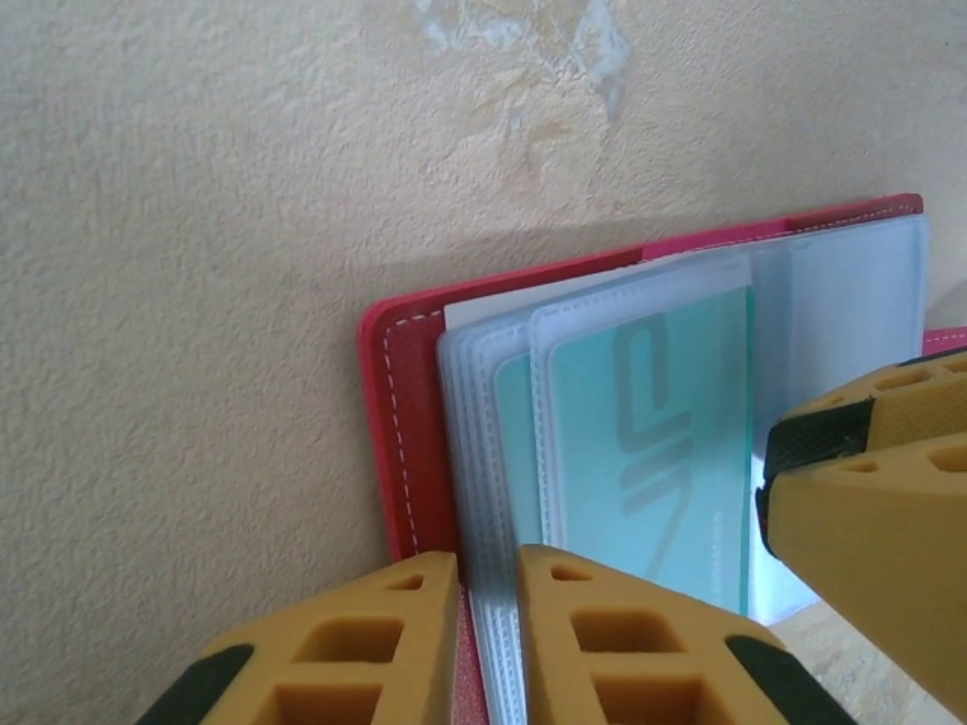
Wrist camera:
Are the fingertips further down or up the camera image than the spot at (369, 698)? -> Up.
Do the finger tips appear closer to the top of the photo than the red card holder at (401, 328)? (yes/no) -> No.
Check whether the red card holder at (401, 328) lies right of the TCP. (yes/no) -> No.
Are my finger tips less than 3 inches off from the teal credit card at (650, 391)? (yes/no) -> Yes.
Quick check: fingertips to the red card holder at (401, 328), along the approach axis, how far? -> 0.8 centimetres.
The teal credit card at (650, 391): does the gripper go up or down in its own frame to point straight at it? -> Up.
